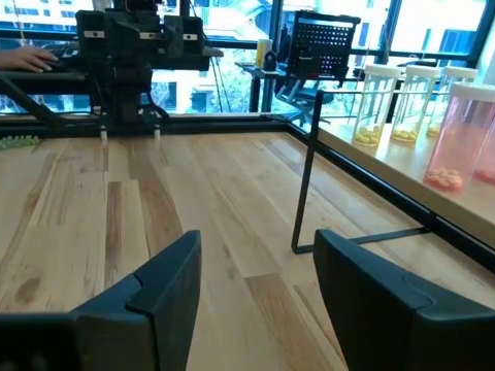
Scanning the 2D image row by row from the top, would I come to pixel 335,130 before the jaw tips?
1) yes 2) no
1) yes

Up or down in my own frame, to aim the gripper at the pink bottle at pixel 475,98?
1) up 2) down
1) up

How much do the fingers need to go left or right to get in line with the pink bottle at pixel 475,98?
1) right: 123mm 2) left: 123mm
1) right: 123mm

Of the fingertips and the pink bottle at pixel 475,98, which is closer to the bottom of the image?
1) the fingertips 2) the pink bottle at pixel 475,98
1) the fingertips

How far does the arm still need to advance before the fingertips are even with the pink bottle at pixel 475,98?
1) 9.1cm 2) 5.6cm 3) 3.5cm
1) 9.1cm

